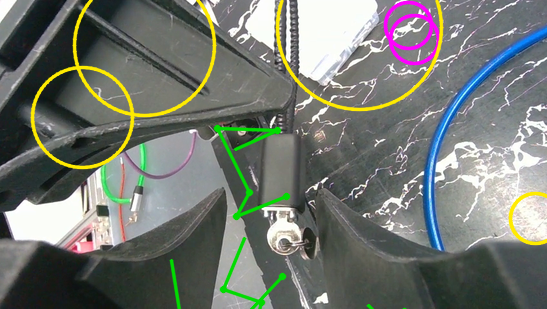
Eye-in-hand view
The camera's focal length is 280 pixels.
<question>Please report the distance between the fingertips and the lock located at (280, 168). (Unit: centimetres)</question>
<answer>Around 4.2 cm</answer>
